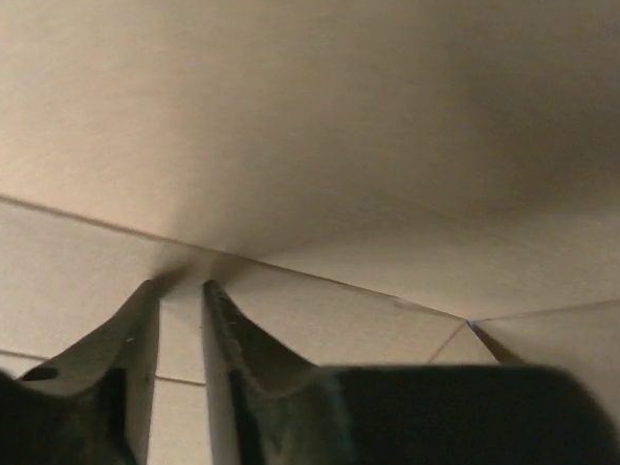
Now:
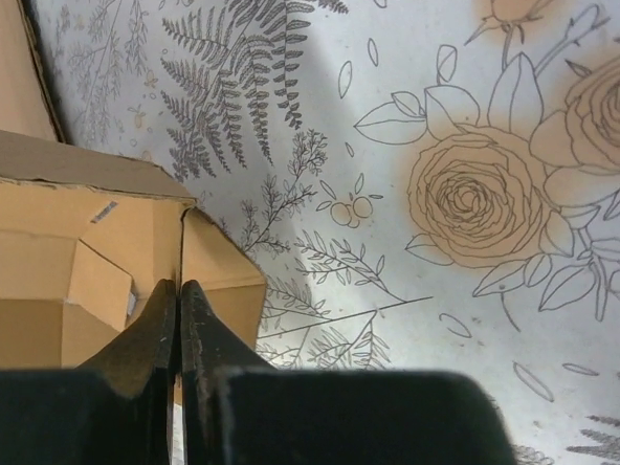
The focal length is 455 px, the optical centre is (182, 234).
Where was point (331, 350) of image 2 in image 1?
out of view
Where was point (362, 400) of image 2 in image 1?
on the gripper
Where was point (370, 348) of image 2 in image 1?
out of view
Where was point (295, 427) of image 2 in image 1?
on the gripper
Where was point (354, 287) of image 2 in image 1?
out of view
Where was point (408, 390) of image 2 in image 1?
on the gripper
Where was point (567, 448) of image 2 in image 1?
out of view
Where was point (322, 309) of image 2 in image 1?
out of view
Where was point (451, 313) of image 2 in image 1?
out of view
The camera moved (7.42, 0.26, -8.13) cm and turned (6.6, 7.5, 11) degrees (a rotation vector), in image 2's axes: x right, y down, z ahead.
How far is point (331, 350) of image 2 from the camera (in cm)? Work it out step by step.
Match in image 1: out of view, so can't triangulate
Depth by eye ≈ 19.9 cm
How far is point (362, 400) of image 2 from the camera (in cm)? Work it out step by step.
Match in image 1: it moves with the camera, so can't triangulate
Depth by eye ≈ 3.2 cm
